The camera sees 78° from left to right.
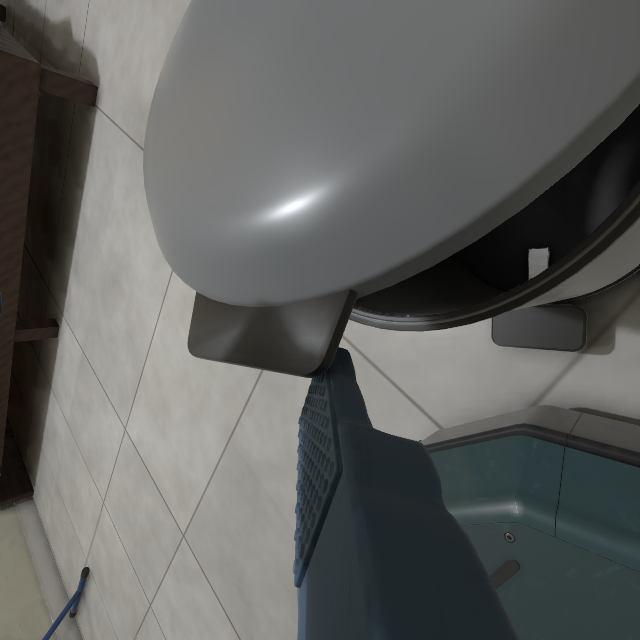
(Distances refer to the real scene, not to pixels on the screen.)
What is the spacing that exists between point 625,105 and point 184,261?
0.454 feet

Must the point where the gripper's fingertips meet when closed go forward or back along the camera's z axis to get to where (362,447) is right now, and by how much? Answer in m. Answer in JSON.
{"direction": "back", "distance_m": 0.064}

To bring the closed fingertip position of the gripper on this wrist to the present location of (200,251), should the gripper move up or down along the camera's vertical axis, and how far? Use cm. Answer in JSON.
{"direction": "up", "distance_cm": 4.7}

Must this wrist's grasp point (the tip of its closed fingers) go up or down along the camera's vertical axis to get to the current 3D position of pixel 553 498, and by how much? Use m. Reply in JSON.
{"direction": "down", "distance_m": 0.120}

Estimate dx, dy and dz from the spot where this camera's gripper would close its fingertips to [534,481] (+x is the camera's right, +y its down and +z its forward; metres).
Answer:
(0.183, 0.112, 0.189)

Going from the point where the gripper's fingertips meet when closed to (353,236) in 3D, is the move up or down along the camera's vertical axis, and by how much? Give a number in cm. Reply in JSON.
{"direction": "up", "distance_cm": 4.4}

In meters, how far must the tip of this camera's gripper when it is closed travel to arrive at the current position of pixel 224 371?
0.796

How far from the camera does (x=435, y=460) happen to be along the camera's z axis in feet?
1.346

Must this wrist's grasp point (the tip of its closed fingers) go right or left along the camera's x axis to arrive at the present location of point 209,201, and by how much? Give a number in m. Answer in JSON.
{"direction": "left", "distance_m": 0.033}

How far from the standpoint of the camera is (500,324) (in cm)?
46.6

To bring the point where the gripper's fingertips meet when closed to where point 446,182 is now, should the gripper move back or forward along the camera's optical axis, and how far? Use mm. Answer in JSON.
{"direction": "back", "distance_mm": 52}

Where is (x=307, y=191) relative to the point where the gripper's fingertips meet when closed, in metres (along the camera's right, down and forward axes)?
(0.001, -0.057, -0.037)

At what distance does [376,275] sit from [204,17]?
0.421ft

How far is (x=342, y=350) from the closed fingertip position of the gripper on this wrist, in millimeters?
18

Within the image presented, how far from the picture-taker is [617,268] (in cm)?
28.0

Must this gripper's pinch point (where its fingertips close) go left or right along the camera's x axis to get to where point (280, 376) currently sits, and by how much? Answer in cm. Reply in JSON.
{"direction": "left", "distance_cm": 7.4}

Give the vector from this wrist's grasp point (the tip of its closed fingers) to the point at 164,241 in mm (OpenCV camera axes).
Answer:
(-61, -56, 25)

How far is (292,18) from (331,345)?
9.3 cm

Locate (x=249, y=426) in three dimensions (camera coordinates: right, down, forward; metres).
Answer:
(-0.153, 0.231, 0.861)

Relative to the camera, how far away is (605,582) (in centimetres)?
28.6
